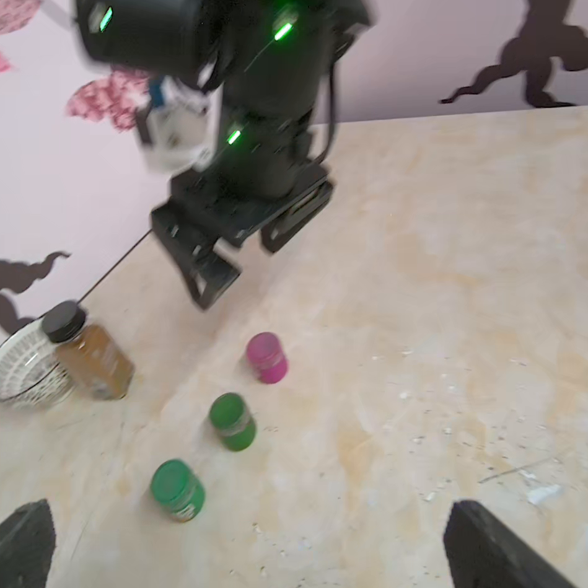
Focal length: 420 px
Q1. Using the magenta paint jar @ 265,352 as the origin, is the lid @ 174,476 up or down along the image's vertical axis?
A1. down

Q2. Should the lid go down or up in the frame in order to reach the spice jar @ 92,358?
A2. up

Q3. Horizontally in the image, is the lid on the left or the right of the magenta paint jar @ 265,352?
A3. left

